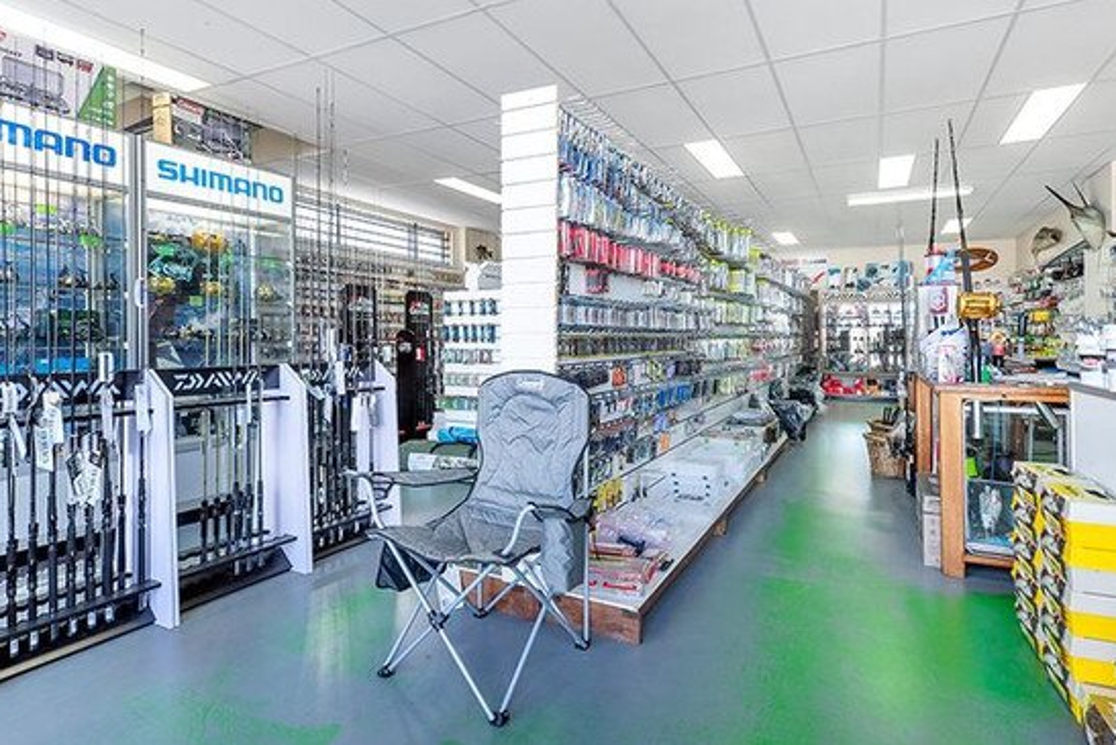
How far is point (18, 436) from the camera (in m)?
2.514
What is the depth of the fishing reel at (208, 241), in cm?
399.6
